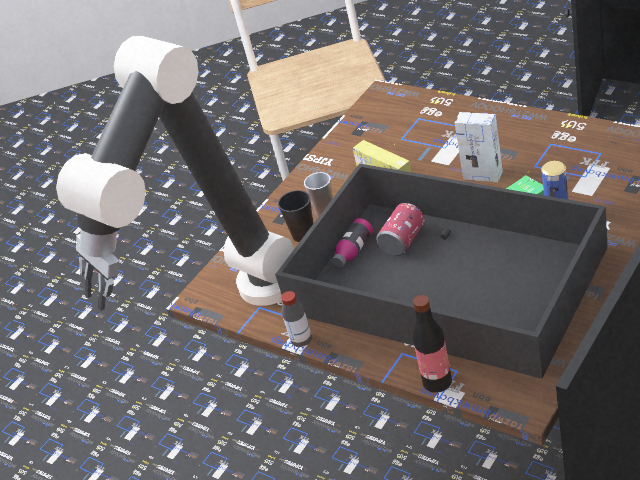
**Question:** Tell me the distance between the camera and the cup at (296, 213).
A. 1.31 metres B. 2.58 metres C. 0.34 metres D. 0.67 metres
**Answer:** B.

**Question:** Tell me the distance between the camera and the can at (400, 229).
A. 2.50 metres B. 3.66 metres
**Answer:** A.

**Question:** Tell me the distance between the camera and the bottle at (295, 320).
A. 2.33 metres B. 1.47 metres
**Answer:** A.

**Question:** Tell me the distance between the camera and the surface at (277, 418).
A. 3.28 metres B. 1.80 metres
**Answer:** A.

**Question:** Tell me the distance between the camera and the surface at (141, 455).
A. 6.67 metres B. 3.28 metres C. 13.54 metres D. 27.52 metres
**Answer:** B.

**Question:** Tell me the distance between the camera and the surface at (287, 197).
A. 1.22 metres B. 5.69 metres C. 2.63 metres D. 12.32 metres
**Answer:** C.

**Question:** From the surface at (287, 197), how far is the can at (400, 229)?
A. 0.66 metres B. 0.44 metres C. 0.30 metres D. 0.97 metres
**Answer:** C.

